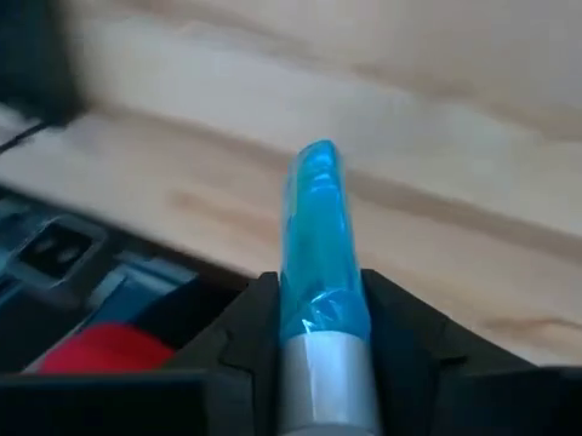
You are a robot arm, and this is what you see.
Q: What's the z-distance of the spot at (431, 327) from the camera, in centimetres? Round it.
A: about 7cm
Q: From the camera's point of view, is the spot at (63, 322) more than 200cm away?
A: yes
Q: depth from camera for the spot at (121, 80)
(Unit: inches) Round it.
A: about 7in
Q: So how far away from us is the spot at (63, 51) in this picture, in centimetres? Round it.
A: about 17cm
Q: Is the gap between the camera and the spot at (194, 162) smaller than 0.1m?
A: no
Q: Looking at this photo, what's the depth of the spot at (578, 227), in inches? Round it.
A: about 6in
